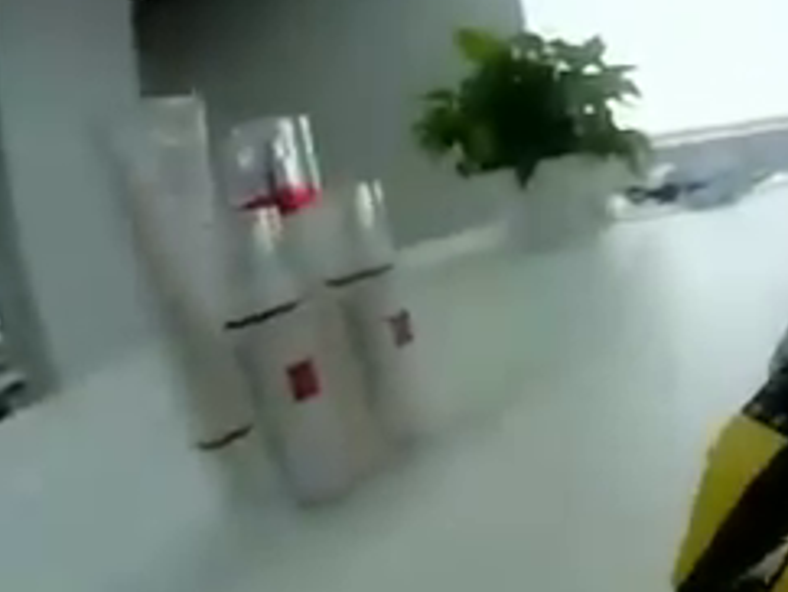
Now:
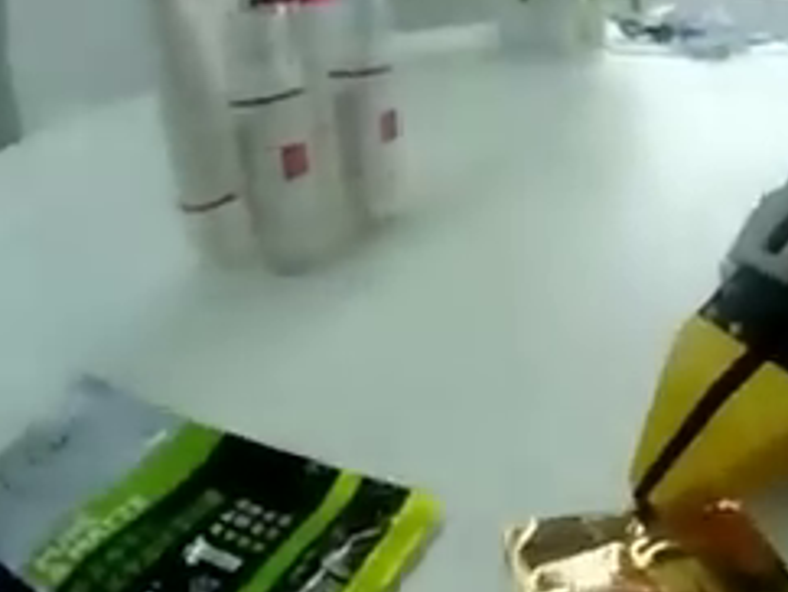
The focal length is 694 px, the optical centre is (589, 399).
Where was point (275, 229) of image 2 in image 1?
[292, 458]
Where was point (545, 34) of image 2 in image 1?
[551, 218]
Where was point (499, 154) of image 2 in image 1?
[528, 343]
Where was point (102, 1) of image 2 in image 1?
[117, 251]
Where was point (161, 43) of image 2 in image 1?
[142, 270]
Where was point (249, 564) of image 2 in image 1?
out of view
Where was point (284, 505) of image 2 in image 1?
out of view
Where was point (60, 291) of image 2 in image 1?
[85, 542]
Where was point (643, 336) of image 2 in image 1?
hidden
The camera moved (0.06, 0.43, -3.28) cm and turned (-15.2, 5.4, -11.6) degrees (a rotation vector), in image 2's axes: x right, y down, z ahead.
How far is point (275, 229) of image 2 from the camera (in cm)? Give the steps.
Match in image 1: (292, 458)
Lens distortion: too large to triangulate
Estimated depth ≈ 27.0 cm
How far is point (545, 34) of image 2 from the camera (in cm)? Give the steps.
Match in image 1: (551, 218)
Lens distortion: too large to triangulate
Estimated depth ≈ 90.4 cm
